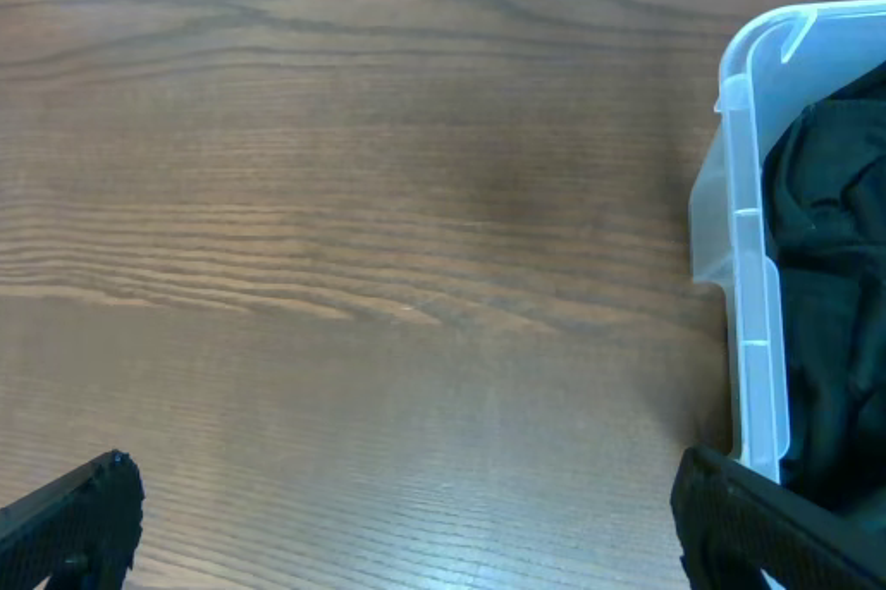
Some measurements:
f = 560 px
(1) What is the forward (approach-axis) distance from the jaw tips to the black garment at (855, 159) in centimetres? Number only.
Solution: 18.1
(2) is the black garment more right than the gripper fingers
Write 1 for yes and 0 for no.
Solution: 1
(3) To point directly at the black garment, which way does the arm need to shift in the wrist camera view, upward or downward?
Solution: up
